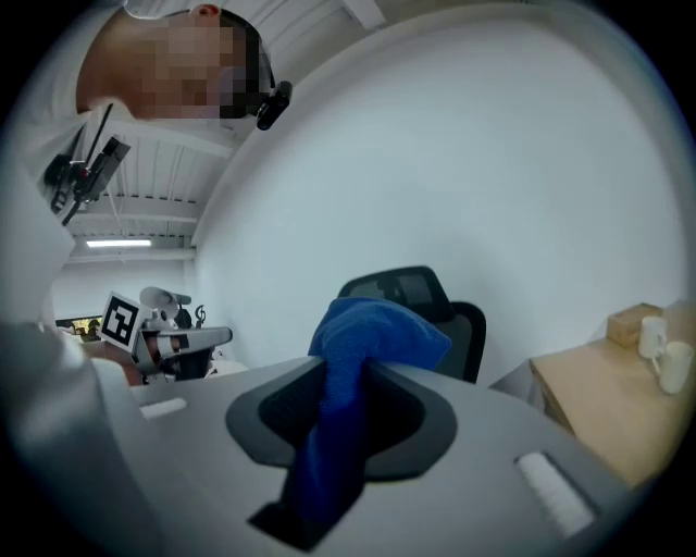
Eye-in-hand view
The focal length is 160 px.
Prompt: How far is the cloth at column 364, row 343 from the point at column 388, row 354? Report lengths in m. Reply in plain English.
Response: The actual distance between the cloth at column 364, row 343 and the point at column 388, row 354 is close to 0.020 m.

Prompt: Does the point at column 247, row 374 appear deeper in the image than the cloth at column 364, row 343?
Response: No.

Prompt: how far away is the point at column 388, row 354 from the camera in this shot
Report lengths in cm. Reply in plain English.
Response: Relative to the camera, the point at column 388, row 354 sits at a depth of 10.6 cm.

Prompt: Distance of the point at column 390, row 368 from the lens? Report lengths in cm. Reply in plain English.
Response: Seen from the camera, the point at column 390, row 368 lies at a depth of 8.4 cm.

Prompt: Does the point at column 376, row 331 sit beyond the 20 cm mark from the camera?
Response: No.

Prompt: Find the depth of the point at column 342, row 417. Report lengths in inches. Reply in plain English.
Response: The distance between the lens and the point at column 342, row 417 is 3.6 in.

